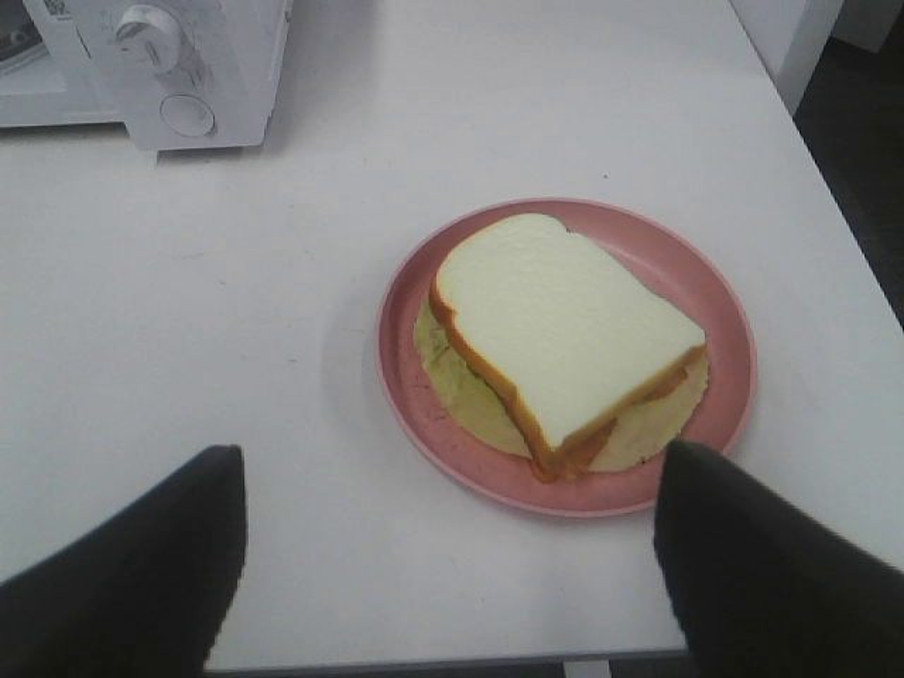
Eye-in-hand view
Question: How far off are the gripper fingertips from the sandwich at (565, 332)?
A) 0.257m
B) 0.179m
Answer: A)

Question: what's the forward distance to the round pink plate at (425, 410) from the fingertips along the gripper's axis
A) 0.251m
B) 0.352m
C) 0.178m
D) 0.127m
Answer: A)

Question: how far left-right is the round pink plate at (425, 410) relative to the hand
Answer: left 0.009m

